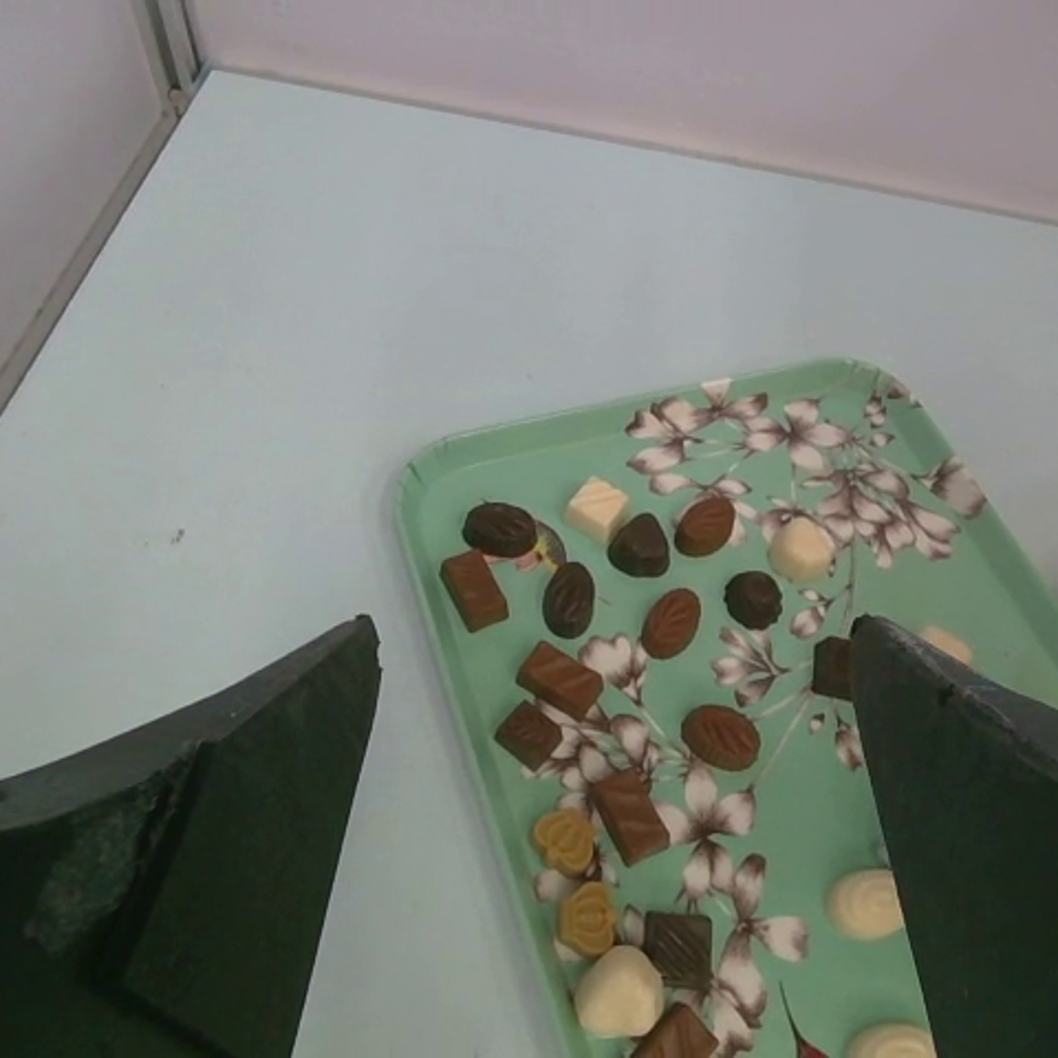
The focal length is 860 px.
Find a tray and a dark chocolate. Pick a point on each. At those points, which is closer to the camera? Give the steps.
Tray: pixel (827, 439), depth ~ 49.6 cm
Dark chocolate: pixel (638, 552), depth ~ 41.8 cm
Depths: 41.8 < 49.6
Closer: dark chocolate
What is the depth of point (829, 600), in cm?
43.5
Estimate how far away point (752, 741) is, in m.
0.377
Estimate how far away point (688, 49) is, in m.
0.592
